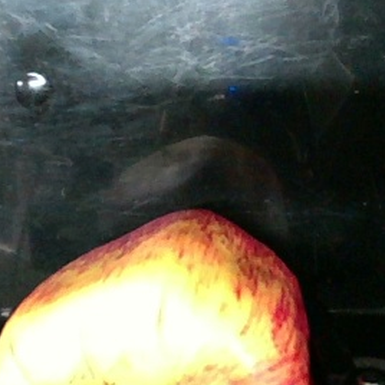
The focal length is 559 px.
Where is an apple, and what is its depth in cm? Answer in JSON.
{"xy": [155, 335], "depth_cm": 10.6}
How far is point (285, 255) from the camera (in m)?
0.154
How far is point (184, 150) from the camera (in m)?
0.150
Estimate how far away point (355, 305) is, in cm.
15.6
